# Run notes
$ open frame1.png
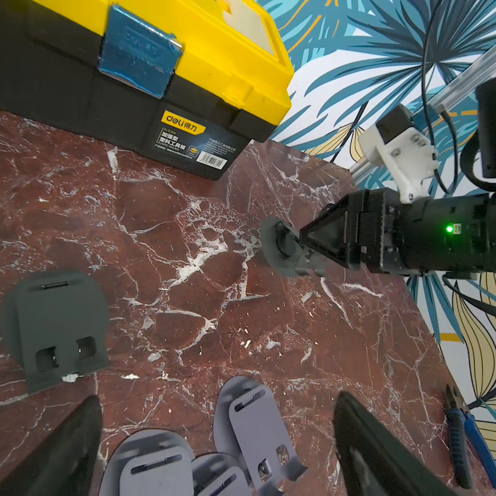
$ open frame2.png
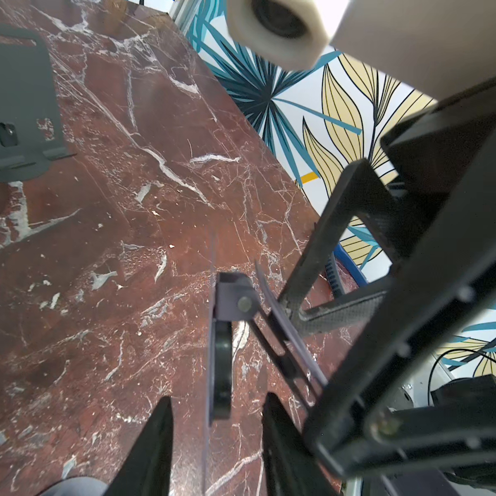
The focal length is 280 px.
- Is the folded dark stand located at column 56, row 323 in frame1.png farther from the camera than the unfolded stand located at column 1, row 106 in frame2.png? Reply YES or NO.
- YES.
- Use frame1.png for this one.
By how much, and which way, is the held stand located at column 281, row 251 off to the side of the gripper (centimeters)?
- 8.5 cm to the right.
